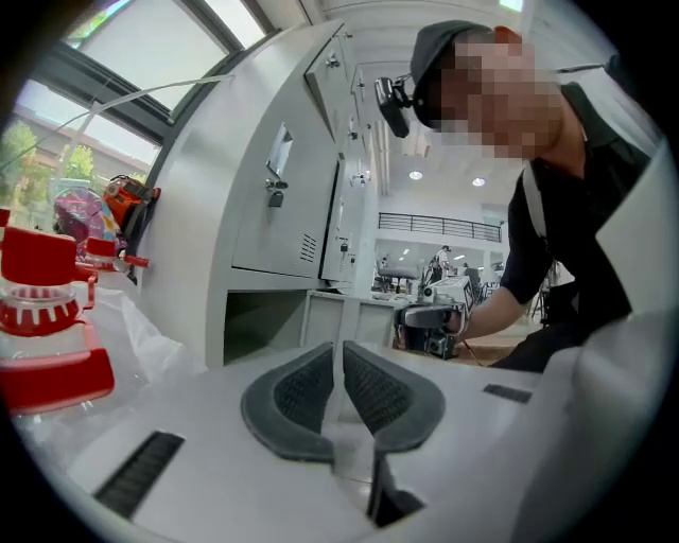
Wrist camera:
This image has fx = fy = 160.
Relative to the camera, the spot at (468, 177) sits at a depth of 4.758 m.
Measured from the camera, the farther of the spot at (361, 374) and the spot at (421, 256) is the spot at (421, 256).
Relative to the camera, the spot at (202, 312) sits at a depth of 0.159 m.
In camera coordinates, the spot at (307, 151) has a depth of 0.318 m.
